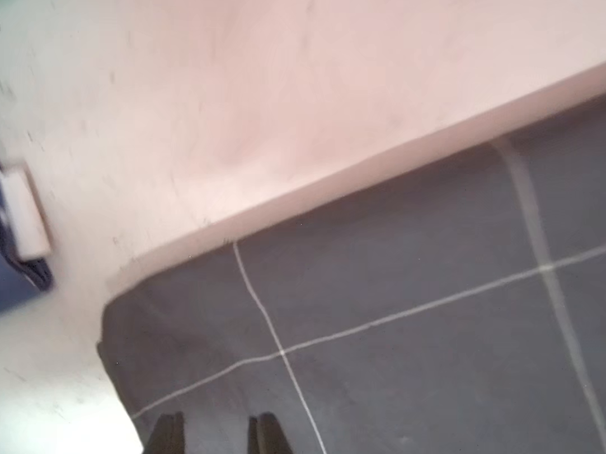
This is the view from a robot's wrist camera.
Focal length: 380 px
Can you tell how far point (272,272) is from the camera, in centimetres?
16 centimetres
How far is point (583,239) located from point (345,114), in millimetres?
91 millimetres
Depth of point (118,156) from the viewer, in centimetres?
16 centimetres
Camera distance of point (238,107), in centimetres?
16 centimetres
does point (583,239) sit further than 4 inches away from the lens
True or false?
true
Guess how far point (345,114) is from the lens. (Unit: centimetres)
16 centimetres
